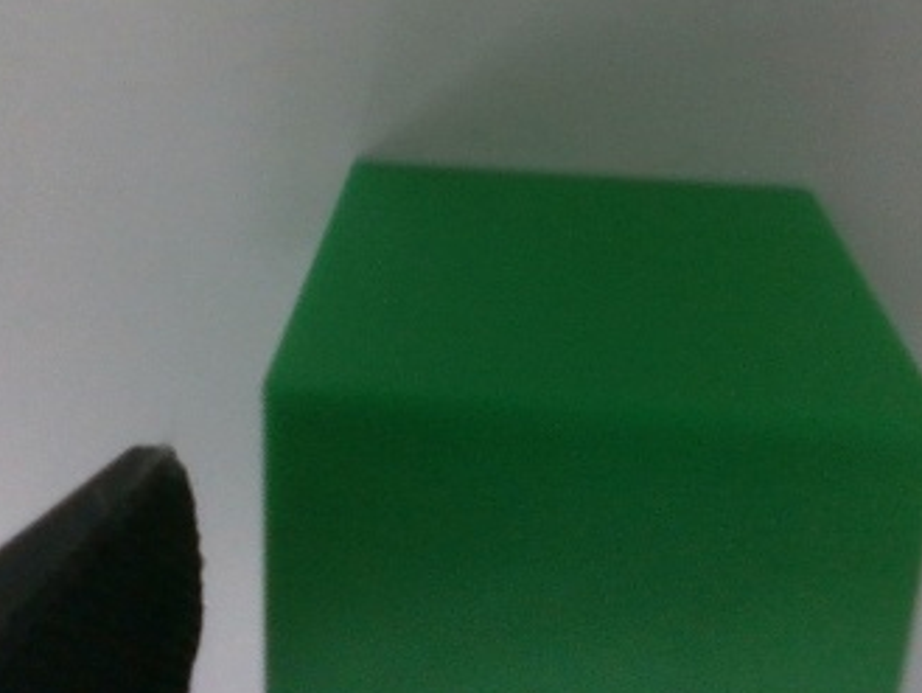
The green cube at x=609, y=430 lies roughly 1.2 in from the fingertips.
